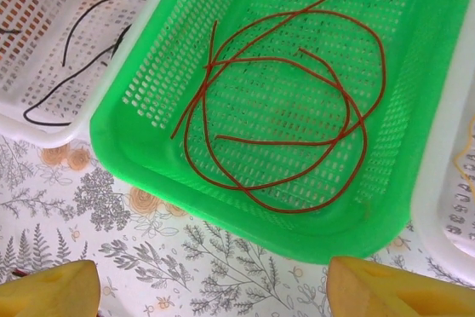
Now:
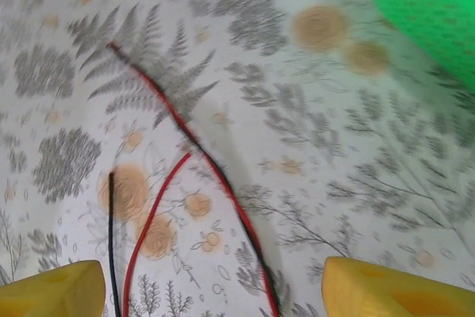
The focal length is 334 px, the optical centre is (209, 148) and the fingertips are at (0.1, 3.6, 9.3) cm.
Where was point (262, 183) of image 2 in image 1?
out of view
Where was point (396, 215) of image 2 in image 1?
[236, 304]
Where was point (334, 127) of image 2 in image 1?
[179, 261]
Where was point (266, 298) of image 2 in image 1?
out of view
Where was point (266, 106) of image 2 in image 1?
[134, 266]
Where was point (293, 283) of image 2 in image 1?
out of view
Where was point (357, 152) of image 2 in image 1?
[199, 272]
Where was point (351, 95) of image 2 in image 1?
[181, 233]
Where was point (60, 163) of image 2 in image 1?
out of view
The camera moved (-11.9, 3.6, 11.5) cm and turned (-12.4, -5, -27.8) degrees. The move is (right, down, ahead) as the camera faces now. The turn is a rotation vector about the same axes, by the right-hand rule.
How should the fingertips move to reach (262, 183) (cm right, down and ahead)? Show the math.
In image 1: out of view, so can't triangulate
Depth by eye ≈ 23.1 cm
Right of the camera = (x - centre x) × depth / focal length = (262 - 209) × 23.1 / 334 = 3.7 cm
Down from the camera = (y - centre y) × depth / focal length = (183 - 148) × 23.1 / 334 = 2.4 cm
From the fingertips = (right, down, depth) - fingertips = (3.7, 2.4, 23.1) - (0.1, 3.6, 9.3) = (3.6, -1.2, 13.8) cm
Is that point where the fingertips would close? no
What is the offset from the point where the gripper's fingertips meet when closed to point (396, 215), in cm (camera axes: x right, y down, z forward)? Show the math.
In image 1: (236, 304)
Lens distortion: small
Corrected for the turn = (236, 304) rotated by (12.4, 5, 27.8) degrees = (207, 227)
Shift in x = 207 - 396 = -189 px
Pixels from centre = 207 - 209 = -2 px
Depth = (focal length × move right - pixels from centre × move ahead) / shift = (334 × (-11.9) - (-2) × 11.5) / (-189) = (-3974.6 - (-23)) / (-189) = -3951.6 / (-189) = 20.9 cm
Right of the camera ≈ 11.9 cm
Down from the camera ≈ 4.3 cm
From the fingertips = (right, down, depth) - fingertips = (11.9, 4.3, 20.9) - (0.1, 3.6, 9.3) = (11.8, 0.7, 11.6) cm
Is that point where the fingertips would close? no
